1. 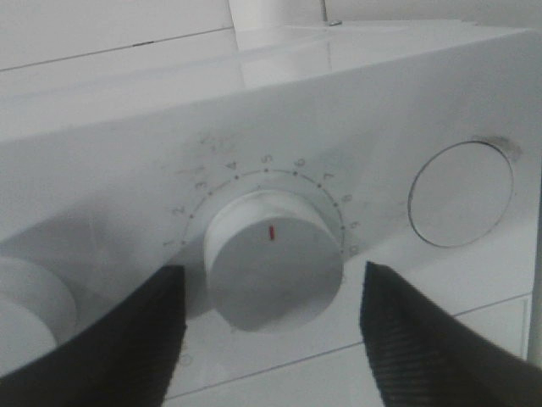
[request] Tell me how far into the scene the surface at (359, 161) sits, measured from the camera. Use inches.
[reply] 4.9 inches.
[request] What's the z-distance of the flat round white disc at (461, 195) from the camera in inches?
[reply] 5.3 inches.
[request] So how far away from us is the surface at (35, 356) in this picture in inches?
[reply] 4.2 inches.
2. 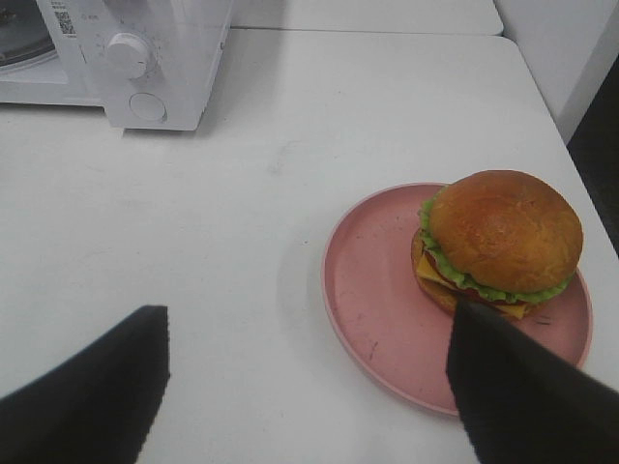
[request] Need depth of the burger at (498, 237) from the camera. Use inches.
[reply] 12.6 inches.
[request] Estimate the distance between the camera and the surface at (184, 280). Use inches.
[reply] 16.2 inches.
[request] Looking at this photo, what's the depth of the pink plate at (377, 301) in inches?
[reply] 15.5 inches.
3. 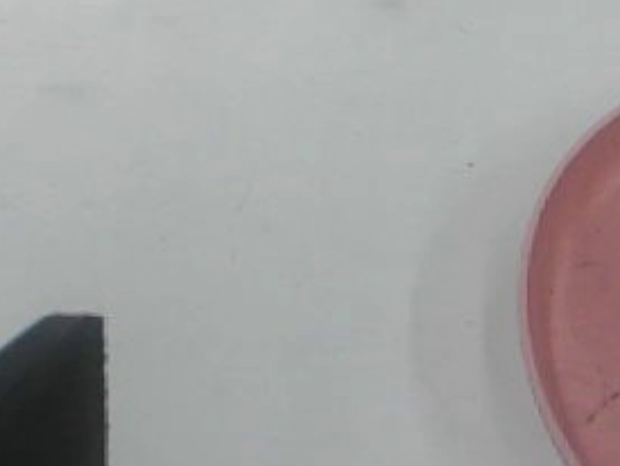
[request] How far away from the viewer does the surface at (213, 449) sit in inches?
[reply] 15.4 inches.
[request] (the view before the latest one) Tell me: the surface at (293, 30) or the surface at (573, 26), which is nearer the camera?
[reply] The surface at (573, 26).
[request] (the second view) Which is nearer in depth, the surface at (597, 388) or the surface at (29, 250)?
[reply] The surface at (597, 388).
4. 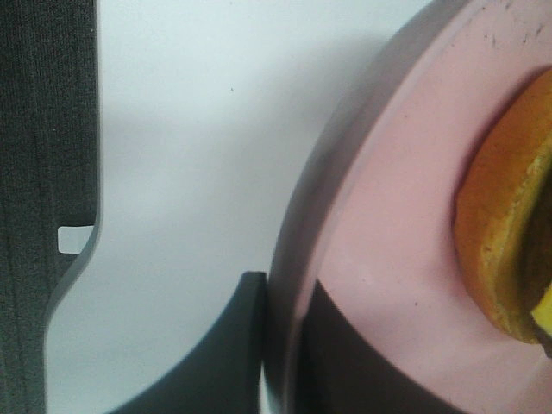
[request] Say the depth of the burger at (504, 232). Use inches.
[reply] 4.9 inches.
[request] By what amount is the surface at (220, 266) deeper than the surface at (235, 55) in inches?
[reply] 1.3 inches.
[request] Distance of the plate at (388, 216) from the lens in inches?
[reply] 4.7 inches.
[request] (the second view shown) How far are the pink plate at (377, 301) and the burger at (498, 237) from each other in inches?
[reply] 4.5 inches.
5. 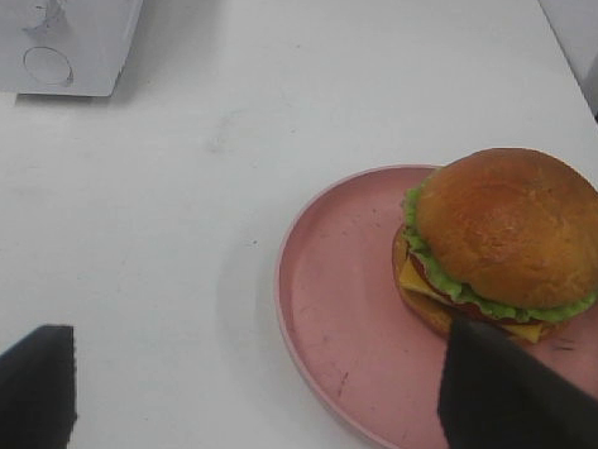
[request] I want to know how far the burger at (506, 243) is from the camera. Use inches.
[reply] 12.9 inches.
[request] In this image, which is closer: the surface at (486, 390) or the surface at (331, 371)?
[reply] The surface at (486, 390).
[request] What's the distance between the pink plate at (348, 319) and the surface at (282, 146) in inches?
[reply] 6.7 inches.
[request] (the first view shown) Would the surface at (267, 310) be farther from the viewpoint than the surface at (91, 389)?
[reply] Yes.
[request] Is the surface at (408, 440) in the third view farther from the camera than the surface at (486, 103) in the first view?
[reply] Yes.
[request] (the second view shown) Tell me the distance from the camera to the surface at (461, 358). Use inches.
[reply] 4.5 inches.
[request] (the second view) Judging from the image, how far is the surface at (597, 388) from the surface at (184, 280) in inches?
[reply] 14.5 inches.
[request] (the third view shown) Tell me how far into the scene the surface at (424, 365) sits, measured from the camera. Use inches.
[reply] 15.6 inches.
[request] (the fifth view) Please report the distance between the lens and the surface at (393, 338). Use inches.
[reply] 15.4 inches.
